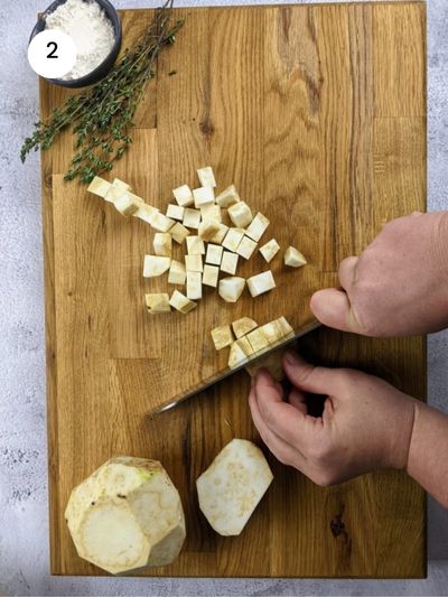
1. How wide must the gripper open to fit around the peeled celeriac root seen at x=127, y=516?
10.5cm
